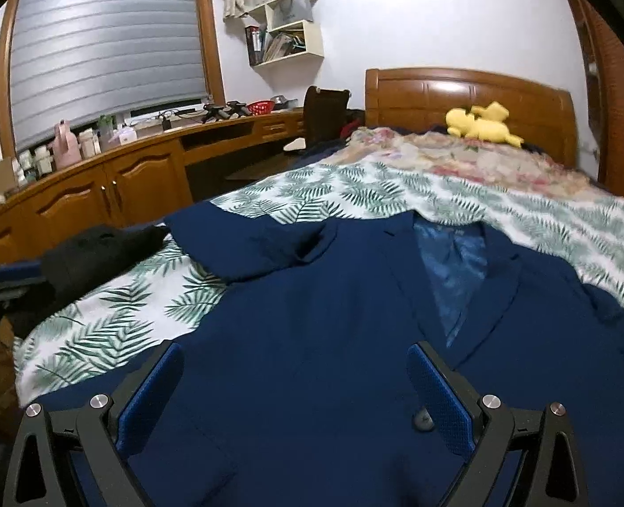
Prompt: Work out how far the button at pixel x=423, y=421 is from the camera's viewpoint. Use cm. Answer in JSON.
Response: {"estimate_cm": 19.1}

Prompt: Work out how far the point at x=441, y=387 is from the camera's viewpoint. Use cm. Answer in JSON.
Response: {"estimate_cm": 7.9}

Prompt: Work out how far the point at x=179, y=442 is from the camera's viewpoint. Use cm. Answer in JSON.
Response: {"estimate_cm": 17.6}

Prompt: Work out how far the point at x=205, y=337 is from the camera's viewpoint. Use cm. Answer in JSON.
Response: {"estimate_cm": 29.8}

